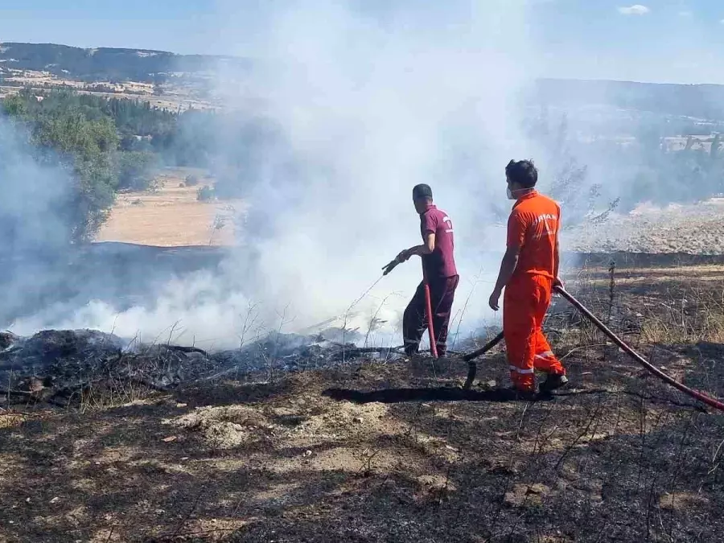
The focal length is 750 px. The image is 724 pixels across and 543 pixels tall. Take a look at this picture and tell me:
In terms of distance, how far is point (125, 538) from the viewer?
314 cm

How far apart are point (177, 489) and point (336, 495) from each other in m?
0.77

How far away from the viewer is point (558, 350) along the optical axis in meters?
6.40

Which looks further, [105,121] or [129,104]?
[129,104]

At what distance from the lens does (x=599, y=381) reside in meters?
5.38

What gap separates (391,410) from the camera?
4.77 m

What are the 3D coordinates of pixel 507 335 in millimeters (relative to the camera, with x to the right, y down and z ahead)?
(958, 420, 4884)

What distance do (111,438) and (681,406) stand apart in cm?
357

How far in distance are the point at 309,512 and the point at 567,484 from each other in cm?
127

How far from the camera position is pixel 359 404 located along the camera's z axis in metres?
4.93

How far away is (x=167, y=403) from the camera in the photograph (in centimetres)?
506

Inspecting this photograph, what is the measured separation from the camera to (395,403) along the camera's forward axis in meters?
4.93

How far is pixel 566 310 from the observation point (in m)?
9.42

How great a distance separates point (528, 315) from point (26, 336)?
7.60 metres

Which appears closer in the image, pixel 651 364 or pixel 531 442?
pixel 531 442

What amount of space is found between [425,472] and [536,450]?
683mm

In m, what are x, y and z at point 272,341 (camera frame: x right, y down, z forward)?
(-1.02, 0.80, 8.61)

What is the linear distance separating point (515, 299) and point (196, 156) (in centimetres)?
3011

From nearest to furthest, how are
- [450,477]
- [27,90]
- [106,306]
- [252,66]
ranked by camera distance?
[450,477], [106,306], [252,66], [27,90]

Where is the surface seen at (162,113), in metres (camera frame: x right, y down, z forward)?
(-9.90, -7.90, 37.76)

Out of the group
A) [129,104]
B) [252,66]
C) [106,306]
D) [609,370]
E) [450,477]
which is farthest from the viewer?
[129,104]

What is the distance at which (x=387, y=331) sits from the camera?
10097mm

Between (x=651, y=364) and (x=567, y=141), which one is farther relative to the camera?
(x=567, y=141)
